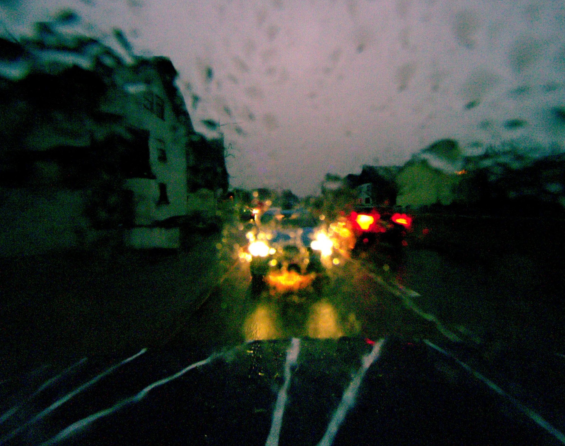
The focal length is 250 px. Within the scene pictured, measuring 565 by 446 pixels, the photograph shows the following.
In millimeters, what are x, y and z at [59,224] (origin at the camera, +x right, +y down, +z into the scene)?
(-6892, 33, 8337)

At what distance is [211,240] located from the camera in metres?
13.6

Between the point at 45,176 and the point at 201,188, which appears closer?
the point at 45,176

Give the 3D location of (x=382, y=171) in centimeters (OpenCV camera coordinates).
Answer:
(2239, -1150, 5504)

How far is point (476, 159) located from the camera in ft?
102

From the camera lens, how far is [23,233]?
27.2 ft

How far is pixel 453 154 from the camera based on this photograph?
3481 cm

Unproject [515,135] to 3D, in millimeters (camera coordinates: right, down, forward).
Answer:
(26026, -9724, 26387)

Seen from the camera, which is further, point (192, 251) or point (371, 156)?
point (371, 156)

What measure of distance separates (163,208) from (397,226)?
583 inches

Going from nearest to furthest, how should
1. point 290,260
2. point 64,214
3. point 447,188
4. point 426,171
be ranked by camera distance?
point 290,260 → point 64,214 → point 447,188 → point 426,171

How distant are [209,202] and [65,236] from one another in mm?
21346

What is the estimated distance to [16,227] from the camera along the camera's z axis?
8291 mm

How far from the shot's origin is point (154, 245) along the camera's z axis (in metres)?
8.45

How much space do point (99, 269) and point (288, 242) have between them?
5.28m

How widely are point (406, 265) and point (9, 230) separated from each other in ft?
39.0

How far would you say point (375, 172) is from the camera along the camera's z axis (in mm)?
54485

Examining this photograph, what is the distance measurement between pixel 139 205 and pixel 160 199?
5.54m

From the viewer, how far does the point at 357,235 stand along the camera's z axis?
27.5 feet

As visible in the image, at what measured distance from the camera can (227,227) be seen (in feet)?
74.3

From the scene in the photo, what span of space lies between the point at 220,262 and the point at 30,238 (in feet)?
19.2

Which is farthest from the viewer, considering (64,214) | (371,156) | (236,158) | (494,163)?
(371,156)

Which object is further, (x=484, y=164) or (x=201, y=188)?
(x=484, y=164)
